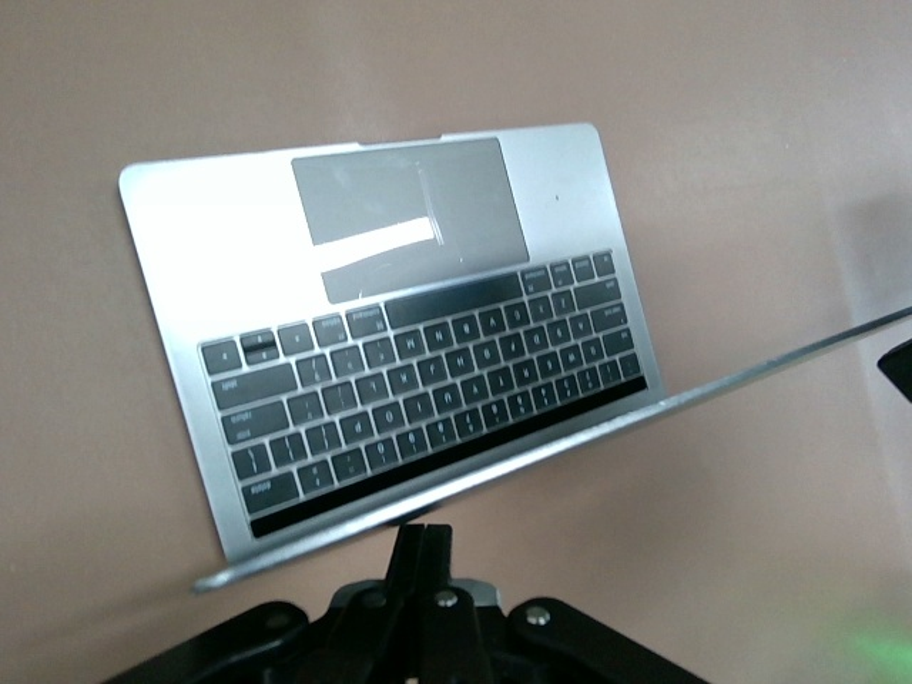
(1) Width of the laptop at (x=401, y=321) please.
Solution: approximately 21 cm
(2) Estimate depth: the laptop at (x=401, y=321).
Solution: approximately 32 cm
